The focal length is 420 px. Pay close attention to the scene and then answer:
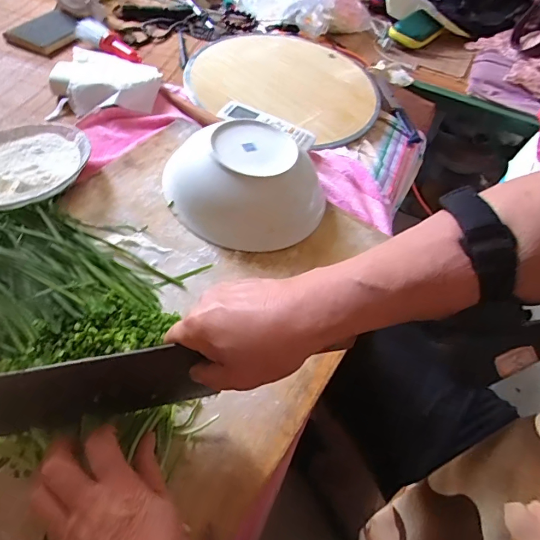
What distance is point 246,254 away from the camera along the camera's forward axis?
0.490 m

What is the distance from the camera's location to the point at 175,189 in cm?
50.0

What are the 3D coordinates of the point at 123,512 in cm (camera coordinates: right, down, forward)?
(-10.0, 16.3, 28.4)

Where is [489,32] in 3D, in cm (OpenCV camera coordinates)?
(58.2, -64.1, 116.9)

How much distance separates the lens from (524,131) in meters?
1.023

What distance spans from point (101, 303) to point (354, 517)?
0.575m

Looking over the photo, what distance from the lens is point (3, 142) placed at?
51.4cm

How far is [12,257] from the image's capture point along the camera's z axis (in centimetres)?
38.7

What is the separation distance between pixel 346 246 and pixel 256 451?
0.878 ft

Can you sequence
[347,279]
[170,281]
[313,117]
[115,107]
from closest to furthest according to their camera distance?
[347,279] < [170,281] < [115,107] < [313,117]

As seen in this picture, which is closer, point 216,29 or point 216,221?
point 216,221

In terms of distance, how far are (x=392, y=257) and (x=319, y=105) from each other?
19.61 inches

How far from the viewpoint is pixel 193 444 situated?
1.204 feet

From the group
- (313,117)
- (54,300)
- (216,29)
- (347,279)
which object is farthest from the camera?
(216,29)

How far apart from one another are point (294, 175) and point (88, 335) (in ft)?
0.958

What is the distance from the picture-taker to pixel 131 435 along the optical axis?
0.347m

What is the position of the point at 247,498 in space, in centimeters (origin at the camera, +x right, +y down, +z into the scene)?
(-2.0, 18.7, 35.8)

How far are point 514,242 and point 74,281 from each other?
0.358 m

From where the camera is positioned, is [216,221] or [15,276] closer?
[15,276]

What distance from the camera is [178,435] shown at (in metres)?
0.367

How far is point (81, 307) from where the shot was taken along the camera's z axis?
0.377m

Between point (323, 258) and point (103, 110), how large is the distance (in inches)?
15.55

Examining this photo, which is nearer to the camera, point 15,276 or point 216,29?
point 15,276
